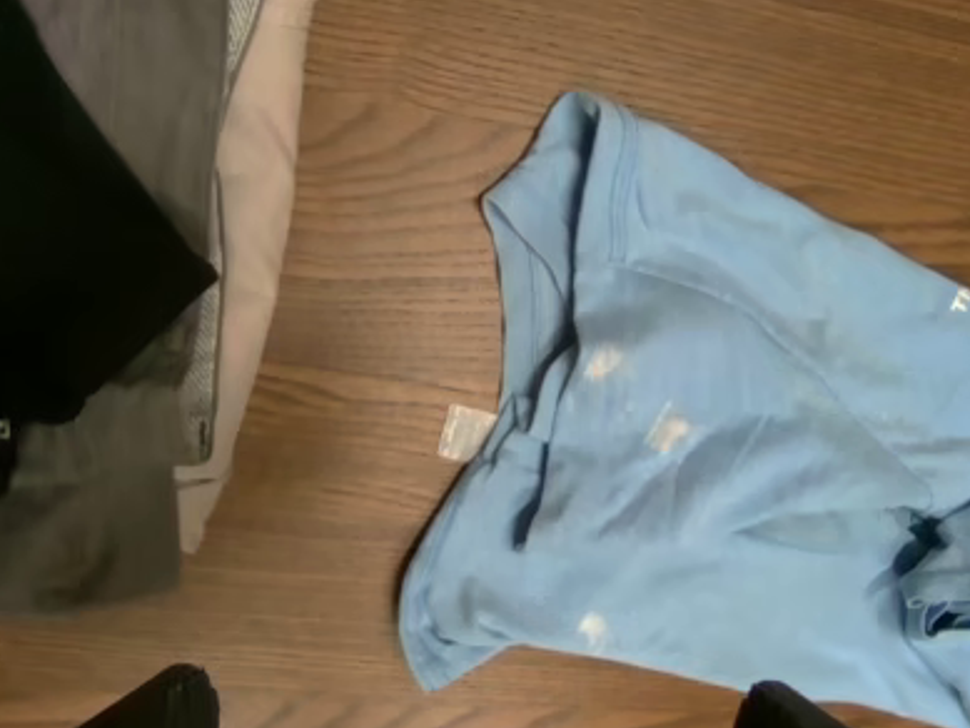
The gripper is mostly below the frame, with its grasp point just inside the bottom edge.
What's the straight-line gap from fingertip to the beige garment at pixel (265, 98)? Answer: 0.296 m.
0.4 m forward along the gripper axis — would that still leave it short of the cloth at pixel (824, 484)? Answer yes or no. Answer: No.
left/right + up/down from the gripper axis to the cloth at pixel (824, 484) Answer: 0.169 m right, 0.131 m down.
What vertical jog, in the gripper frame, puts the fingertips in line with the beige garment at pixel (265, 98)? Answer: 0.047 m up.
